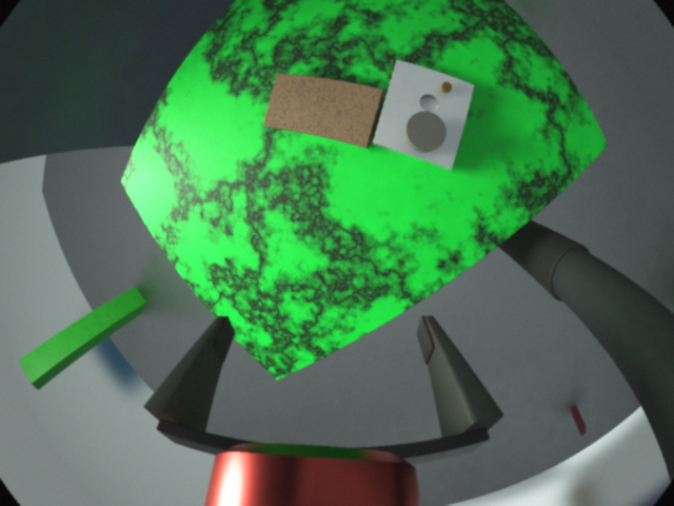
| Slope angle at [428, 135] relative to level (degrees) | 0 |
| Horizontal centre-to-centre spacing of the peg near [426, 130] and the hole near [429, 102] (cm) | 4.0 |
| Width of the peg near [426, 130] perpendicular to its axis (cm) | 4.0 |
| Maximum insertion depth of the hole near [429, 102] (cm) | 1.3 |
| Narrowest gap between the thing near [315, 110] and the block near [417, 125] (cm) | 0.5 |
